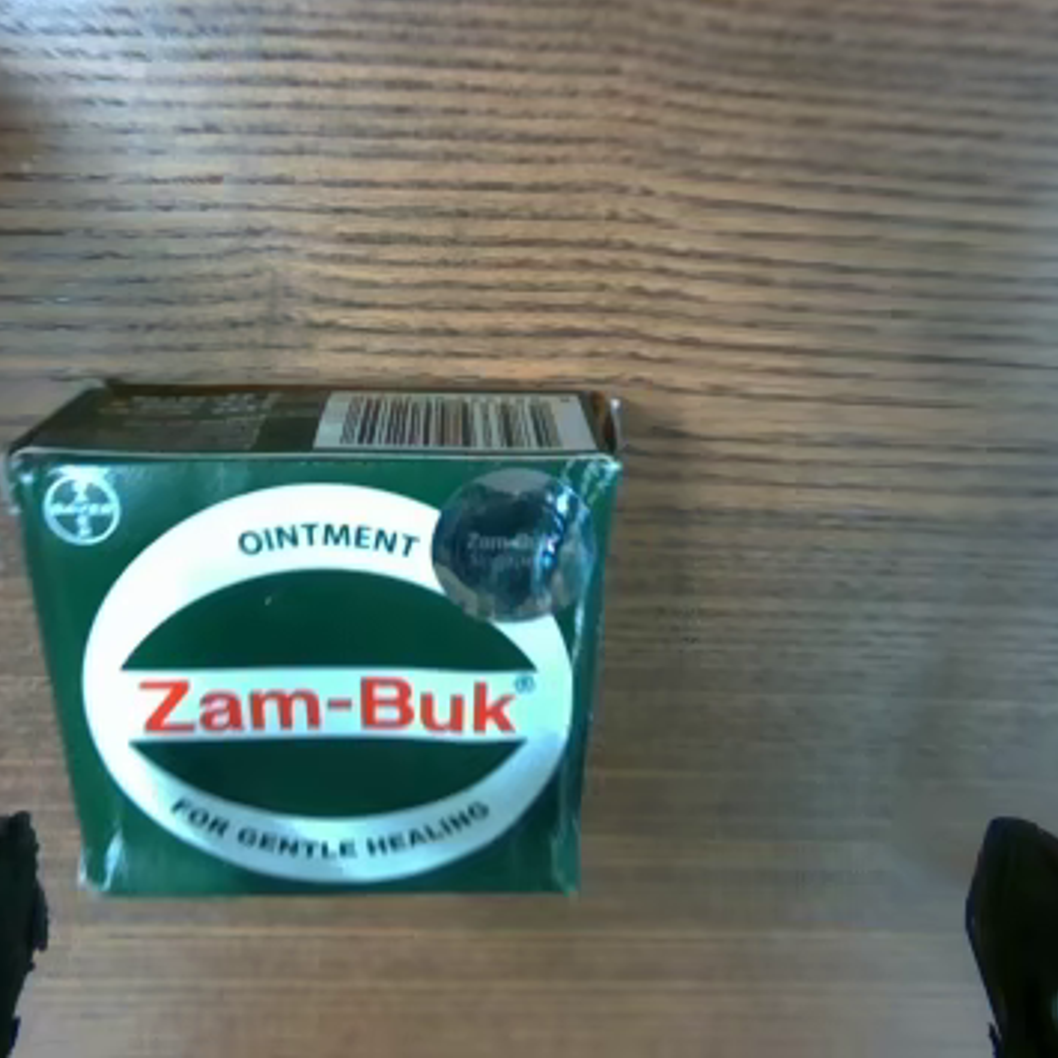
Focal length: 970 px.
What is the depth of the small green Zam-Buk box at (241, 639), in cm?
11.0
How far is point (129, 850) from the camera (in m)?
0.122
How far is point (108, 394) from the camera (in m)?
0.120
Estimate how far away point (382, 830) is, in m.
0.122
